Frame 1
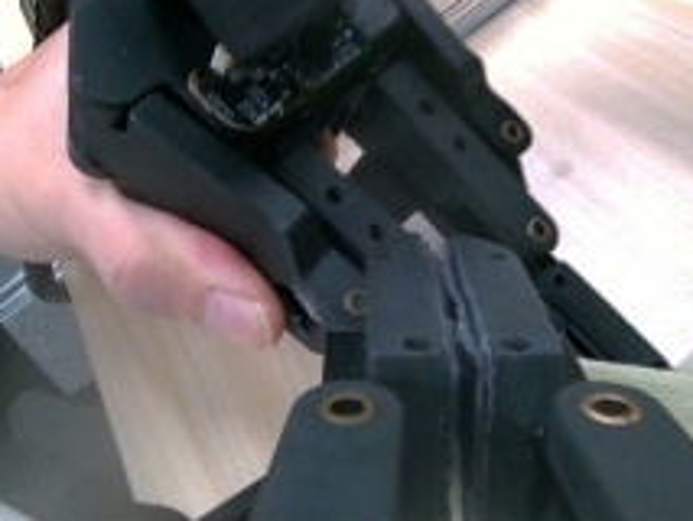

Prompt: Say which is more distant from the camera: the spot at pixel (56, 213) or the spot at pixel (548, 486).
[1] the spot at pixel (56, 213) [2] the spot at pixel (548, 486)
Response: [1]

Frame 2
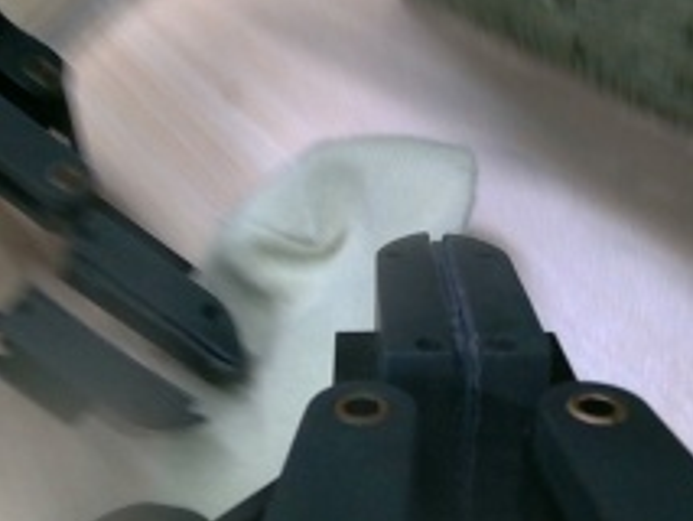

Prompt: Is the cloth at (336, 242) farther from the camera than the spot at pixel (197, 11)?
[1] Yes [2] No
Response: [2]

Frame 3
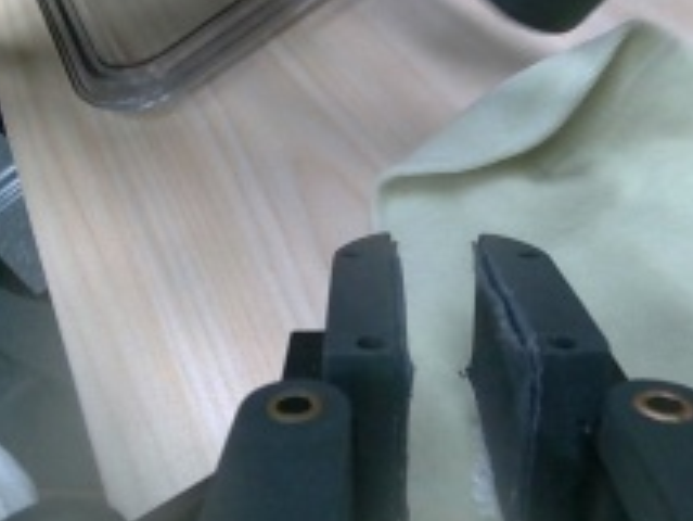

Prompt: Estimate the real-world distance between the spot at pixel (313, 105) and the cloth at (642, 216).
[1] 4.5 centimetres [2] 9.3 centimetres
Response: [2]

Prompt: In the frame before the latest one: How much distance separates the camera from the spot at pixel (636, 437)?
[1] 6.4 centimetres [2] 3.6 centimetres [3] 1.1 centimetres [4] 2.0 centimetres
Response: [1]

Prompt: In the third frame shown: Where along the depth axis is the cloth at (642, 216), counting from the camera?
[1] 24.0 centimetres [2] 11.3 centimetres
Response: [2]

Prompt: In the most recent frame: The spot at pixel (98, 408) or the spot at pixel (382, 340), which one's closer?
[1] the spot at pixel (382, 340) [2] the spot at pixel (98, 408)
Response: [1]

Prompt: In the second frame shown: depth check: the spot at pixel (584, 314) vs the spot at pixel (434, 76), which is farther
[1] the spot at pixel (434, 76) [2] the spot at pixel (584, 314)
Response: [1]

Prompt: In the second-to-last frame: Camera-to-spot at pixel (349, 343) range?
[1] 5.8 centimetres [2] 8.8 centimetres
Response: [2]

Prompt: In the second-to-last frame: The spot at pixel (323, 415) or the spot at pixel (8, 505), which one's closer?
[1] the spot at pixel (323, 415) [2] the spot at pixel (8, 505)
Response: [1]

